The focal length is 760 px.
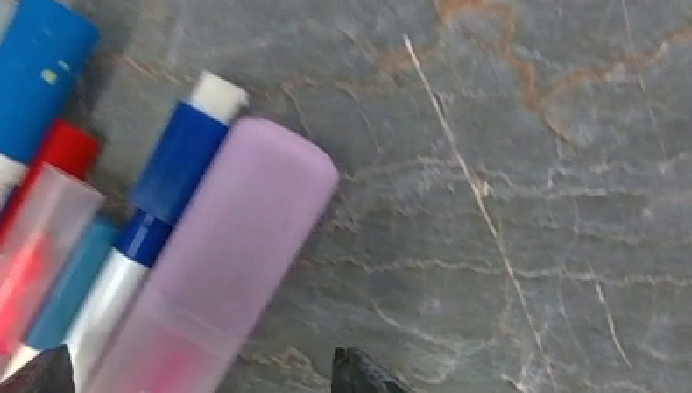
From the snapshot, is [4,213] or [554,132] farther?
[554,132]

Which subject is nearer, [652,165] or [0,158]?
[0,158]

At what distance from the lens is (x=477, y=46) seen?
172mm

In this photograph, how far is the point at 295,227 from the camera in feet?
0.512

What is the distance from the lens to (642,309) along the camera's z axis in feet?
0.578

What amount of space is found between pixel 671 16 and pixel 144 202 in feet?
0.384

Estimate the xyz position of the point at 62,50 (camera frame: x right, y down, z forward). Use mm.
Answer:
(-55, -29, 143)

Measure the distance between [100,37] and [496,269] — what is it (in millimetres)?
99

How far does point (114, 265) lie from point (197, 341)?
0.023m

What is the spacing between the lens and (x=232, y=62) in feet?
0.541

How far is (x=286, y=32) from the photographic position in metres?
0.167

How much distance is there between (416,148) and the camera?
0.558 feet

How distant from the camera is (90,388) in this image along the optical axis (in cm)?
14.9

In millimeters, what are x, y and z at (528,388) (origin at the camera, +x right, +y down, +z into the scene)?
(39, 43, 173)

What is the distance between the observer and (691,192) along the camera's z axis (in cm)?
17.8

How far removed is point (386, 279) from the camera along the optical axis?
0.169 meters

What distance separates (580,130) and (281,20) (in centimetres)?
6.8

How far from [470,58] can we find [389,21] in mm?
19

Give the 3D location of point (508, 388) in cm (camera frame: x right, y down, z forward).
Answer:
(3.5, 4.3, 17.2)

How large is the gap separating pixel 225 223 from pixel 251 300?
18 mm

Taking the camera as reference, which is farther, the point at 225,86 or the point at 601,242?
the point at 601,242
